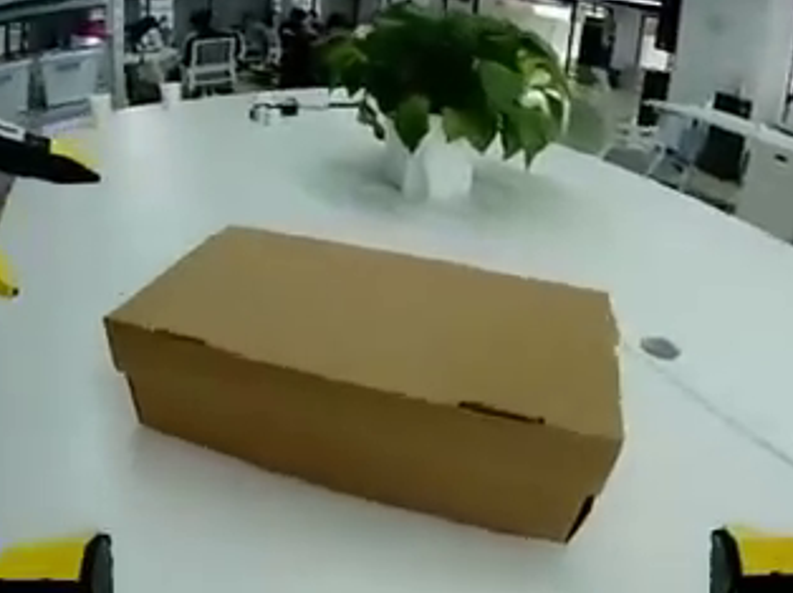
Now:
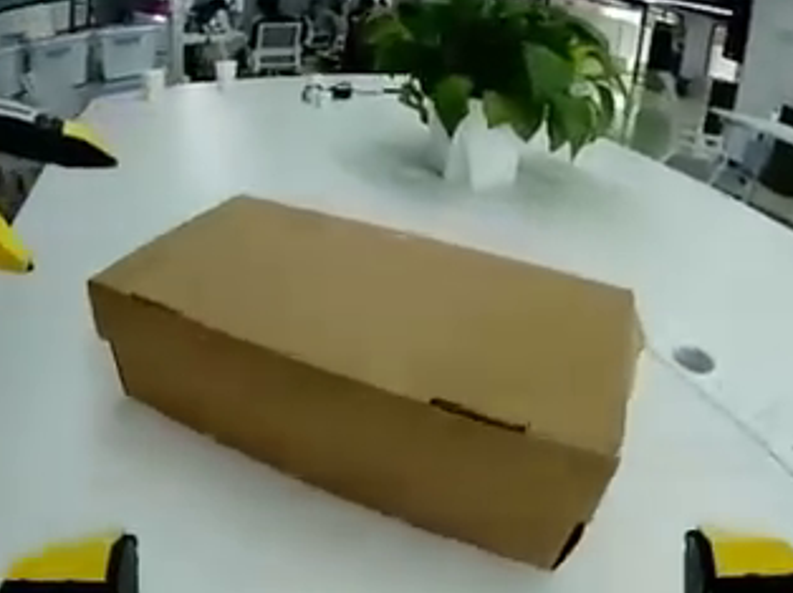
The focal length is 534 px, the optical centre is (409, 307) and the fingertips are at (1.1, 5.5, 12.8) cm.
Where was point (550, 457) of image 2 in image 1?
[561, 444]
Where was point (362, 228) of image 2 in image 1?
[352, 251]
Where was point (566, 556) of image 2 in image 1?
[578, 528]
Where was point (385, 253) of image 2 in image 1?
[379, 274]
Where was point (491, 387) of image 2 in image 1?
[502, 388]
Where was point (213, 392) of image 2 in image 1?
[232, 414]
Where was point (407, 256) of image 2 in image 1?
[399, 275]
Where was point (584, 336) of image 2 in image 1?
[571, 338]
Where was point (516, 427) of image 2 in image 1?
[535, 420]
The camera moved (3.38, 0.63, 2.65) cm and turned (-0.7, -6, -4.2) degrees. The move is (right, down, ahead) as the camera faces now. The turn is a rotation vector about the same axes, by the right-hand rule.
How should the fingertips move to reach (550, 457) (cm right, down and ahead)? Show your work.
Same point in image 1: (561, 444)
Lens distortion: small
Without the rotation = (561, 444) rotated by (0.7, 6, 4.2) degrees = (612, 455)
Parallax in x = 612 - 550 = 62 px
Pixels from centre = 612 - 409 = 203 px
Depth = (focal length × move right - pixels from centre × move ahead) / parallax = (534 × 3.38 - 203 × 2.65) / 62 = (1804.92 - 537.95) / 62 = 1266.97 / 62 = 20.4 cm
Right of the camera ≈ 5.7 cm
Down from the camera ≈ 6.0 cm
Offset = (right, down, depth) - fingertips = (5.7, 6.0, 20.4) - (1.1, 5.5, 12.8) = (4.6, 0.5, 7.6) cm
Would closing now pinch that exact spot? no
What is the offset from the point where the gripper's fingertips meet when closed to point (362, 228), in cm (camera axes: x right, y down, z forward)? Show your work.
Same point in image 1: (352, 251)
Lens distortion: small
Without the rotation = (352, 251) rotated by (0.7, 6, 4.2) degrees = (413, 243)
Parallax in x = 413 - 362 = 51 px
Pixels from centre = 413 - 409 = 4 px
Depth = (focal length × move right - pixels from centre × move ahead) / parallax = (534 × 3.38 - 4 × 2.65) / 51 = (1804.92 - 10.6) / 51 = 1794.32 / 51 = 35.2 cm
Right of the camera = (x - centre x) × depth / focal length = (362 - 409) × 35.2 / 534 = -3.1 cm
Down from the camera = (y - centre y) × depth / focal length = (228 - 307) × 35.2 / 534 = -5.2 cm
Offset = (right, down, depth) - fingertips = (-3.1, -5.2, 35.2) - (1.1, 5.5, 12.8) = (-4.2, -10.7, 22.4) cm
Would closing now pinch that exact spot? no
